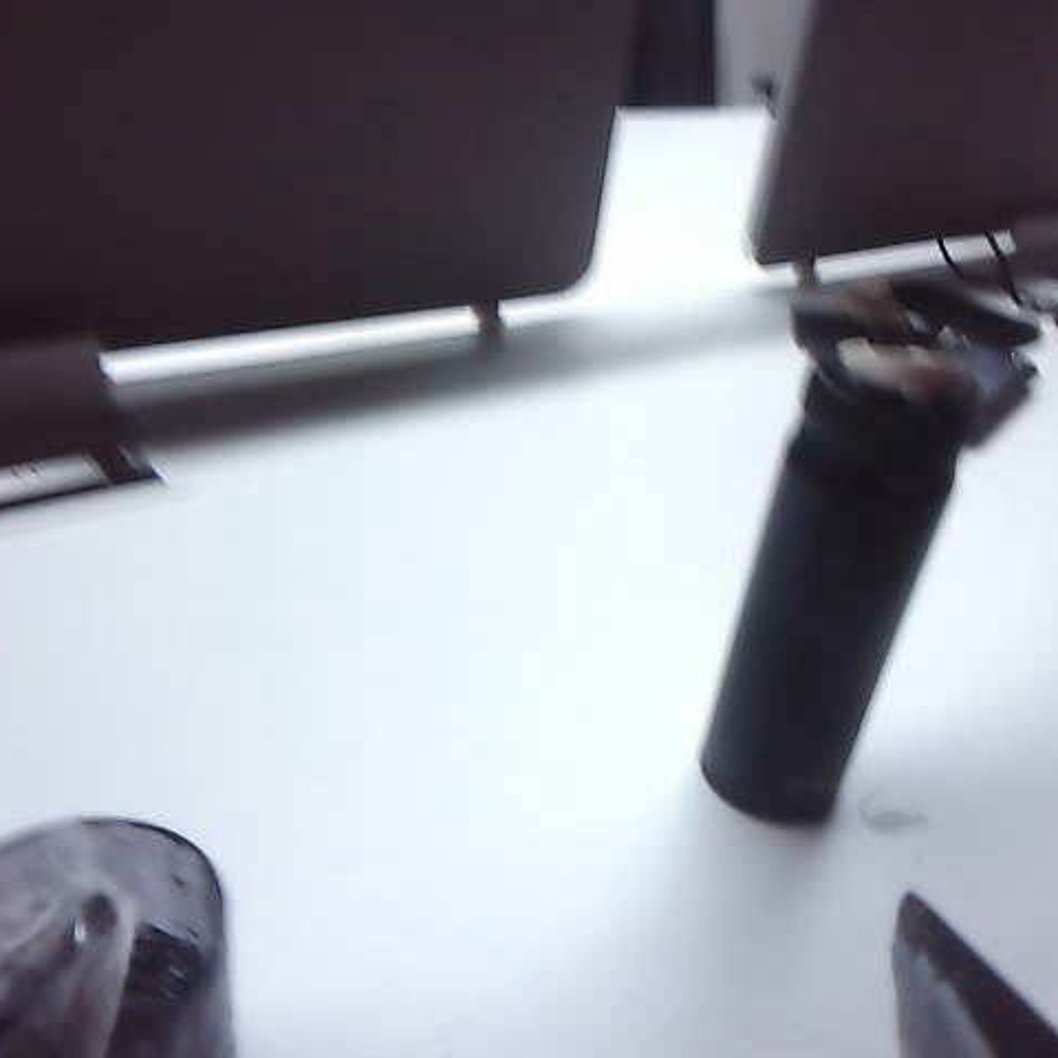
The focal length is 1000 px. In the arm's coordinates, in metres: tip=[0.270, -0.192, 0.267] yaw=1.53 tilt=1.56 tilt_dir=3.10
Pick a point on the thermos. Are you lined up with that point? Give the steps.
Thermos: at (834, 611)
Spot straight below the gripper: below the picture
Offset right in the picture: about 0.110 m
Offset up in the picture: about 0.254 m
Picture right, in the arm's axes = (cos(yaw), sin(yaw)) = (cos(1.53), sin(1.53)) = (0.041, 0.999)
Picture up, in the arm's axes = (-sin(yaw), cos(yaw)) = (-0.999, 0.041)
Move = offset right * picture right + offset up * picture up = 0.110 * (0.041, 0.999) + 0.254 * (-0.999, 0.041) = (-0.249, 0.120) m
New position = tip + move = (0.270, -0.192) + (-0.249, 0.120) = (0.021, -0.072) m
Distance to move = sqrt((-0.249)^2 + 0.120^2) = 0.276 m
Lined up (within 0.02 m)? 0.276 >= 0.02, so no
